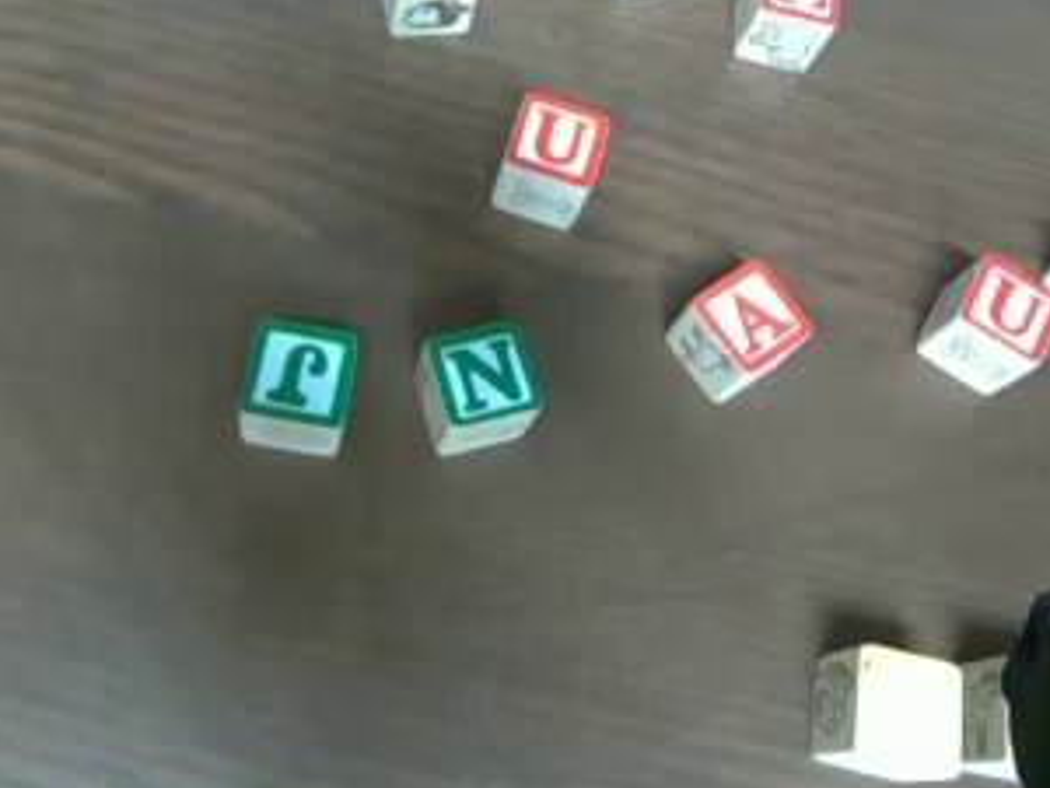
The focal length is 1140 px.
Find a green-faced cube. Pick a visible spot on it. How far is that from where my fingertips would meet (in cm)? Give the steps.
Where the fingertips would meet: pixel (438, 660), depth ≈ 9.5 cm
Green-faced cube: pixel (295, 394), depth ≈ 32.6 cm
Forward = object depth - fingertip depth = 32.6 - 9.5 = 23.1 cm
Right of the fingertips ≈ -4.3 cm
Down from the fingertips ≈ 0.5 cm
Total distance = √(forward² + right² + down²) = √(23.1² + (-4.3)² + 0.5²) = 23.5 cm
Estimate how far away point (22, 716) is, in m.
0.307
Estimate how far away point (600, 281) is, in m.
0.389
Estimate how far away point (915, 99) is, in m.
0.441
